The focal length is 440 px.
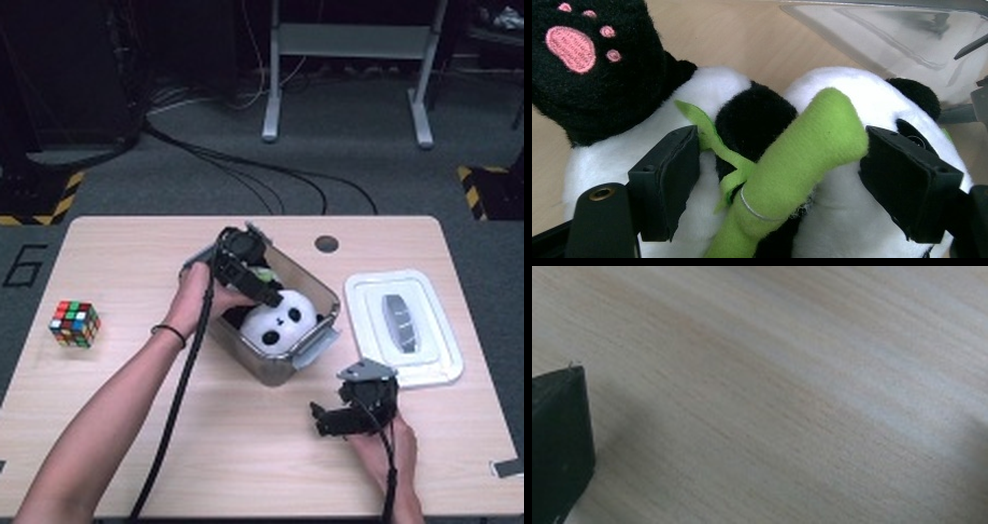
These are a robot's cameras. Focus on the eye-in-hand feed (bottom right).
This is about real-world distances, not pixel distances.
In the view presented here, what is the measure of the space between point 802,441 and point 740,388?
0.019m

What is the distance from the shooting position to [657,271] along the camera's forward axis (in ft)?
0.387

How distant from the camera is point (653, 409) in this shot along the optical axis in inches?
4.07

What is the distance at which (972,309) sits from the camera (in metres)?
0.113

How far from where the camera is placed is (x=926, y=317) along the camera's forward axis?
112 millimetres

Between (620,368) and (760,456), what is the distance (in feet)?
0.131

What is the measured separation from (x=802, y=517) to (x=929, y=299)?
0.065 meters

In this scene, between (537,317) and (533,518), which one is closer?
(533,518)

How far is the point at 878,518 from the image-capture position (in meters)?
0.094

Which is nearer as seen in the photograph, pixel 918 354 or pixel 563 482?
pixel 563 482

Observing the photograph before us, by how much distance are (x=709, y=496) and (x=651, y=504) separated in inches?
0.49

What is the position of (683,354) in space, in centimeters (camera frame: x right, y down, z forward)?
(-1.9, -1.0, 10.9)

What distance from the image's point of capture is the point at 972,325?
0.364ft

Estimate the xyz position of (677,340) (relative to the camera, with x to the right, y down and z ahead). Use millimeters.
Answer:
(-21, -14, 110)

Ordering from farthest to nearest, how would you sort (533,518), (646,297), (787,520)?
(646,297)
(787,520)
(533,518)

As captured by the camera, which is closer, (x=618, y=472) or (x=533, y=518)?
(x=533, y=518)

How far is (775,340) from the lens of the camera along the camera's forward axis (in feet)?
0.360

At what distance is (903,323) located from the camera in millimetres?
111

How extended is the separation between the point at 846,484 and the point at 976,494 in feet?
0.091

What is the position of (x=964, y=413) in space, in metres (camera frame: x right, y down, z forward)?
(0.047, 0.004, 0.102)

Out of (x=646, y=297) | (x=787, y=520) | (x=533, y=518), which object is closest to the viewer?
(x=533, y=518)

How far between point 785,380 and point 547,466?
55mm

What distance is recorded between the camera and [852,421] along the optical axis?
0.102m
